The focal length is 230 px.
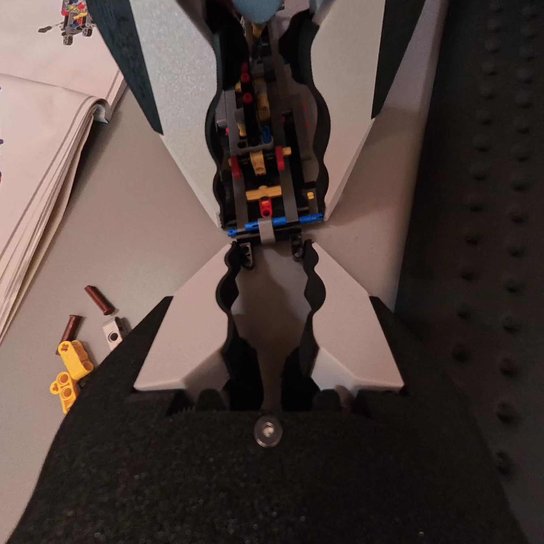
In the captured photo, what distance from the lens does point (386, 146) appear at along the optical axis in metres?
0.171

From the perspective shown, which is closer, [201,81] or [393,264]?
[201,81]

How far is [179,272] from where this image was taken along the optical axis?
0.495ft

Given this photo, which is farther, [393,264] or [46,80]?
[46,80]

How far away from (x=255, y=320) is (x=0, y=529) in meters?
0.169

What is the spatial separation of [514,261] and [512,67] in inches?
5.71

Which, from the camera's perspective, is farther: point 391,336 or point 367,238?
point 367,238

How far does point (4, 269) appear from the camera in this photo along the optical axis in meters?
0.146

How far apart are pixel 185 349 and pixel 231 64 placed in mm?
118

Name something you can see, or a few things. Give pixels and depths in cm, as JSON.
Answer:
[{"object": "model", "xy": [262, 165], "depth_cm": 14.3}, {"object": "dark studded mat", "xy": [485, 265], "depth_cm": 12.7}, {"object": "open instruction booklet", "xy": [44, 147], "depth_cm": 16.3}]

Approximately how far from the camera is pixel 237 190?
0.148 meters

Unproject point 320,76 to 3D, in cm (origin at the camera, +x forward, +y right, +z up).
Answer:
(8.6, 1.9, 7.4)

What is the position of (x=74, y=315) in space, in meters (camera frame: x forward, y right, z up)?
(0.142, -0.123, -0.027)

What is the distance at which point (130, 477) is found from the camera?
0.141 ft

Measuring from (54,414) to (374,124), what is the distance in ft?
0.938

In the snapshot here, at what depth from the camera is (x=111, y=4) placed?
69 millimetres

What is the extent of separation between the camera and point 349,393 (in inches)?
2.52

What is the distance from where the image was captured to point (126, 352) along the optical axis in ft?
0.233
